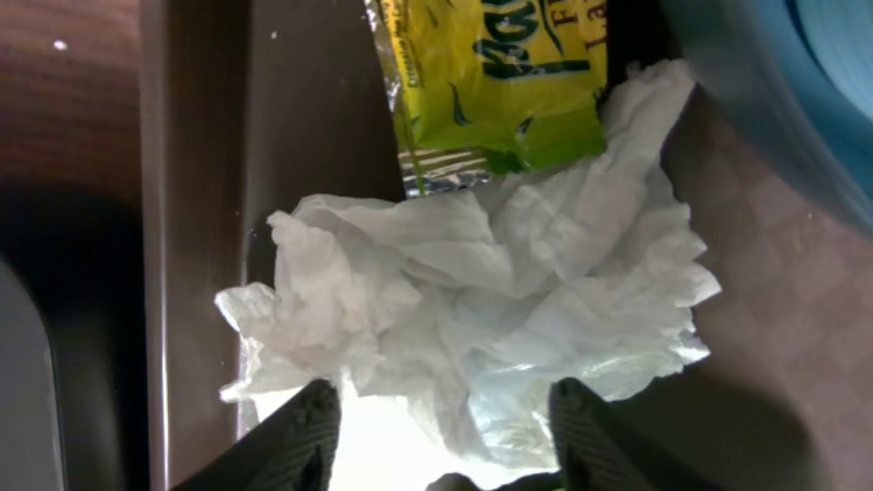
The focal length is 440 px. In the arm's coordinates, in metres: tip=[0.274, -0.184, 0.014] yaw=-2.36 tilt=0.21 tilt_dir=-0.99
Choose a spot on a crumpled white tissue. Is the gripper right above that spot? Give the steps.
Crumpled white tissue: at (491, 307)
Spot straight below the gripper: (435, 403)
Offset right in the picture ≈ 0.011 m
Offset up in the picture ≈ 0.021 m
Picture right, in the arm's axes = (cos(yaw), sin(yaw)) = (cos(-2.36), sin(-2.36)) = (-0.710, -0.704)
Picture up, in the arm's axes = (-sin(yaw), cos(yaw)) = (0.704, -0.710)
Move = offset right × picture right + offset up × picture up = 0.011 × (-0.710, -0.704) + 0.021 × (0.704, -0.710) = (0.007, -0.023) m
Target = tip + move = (0.274, -0.184) + (0.007, -0.023) = (0.281, -0.207) m
Length of the move = √(0.007² + (-0.023)²) = 0.024 m
Lined up (within 0.02 m)? 0.024 ≥ 0.02, so no
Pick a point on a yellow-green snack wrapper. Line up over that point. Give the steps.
Yellow-green snack wrapper: at (498, 74)
Spot straight below the gripper: (435, 403)
Offset right in the picture ≈ 0.011 m
Offset up in the picture ≈ 0.067 m
Picture right, in the arm's axes = (cos(yaw), sin(yaw)) = (cos(-2.36), sin(-2.36)) = (-0.710, -0.704)
Picture up, in the arm's axes = (-sin(yaw), cos(yaw)) = (0.704, -0.710)
Move = offset right × picture right + offset up × picture up = 0.011 × (-0.710, -0.704) + 0.067 × (0.704, -0.710) = (0.039, -0.055) m
Target = tip + move = (0.274, -0.184) + (0.039, -0.055) = (0.313, -0.239) m
Length of the move = √(0.039² + (-0.055)²) = 0.067 m
Lined up before the move (within 0.02 m)? 0.067 ≥ 0.02, so no
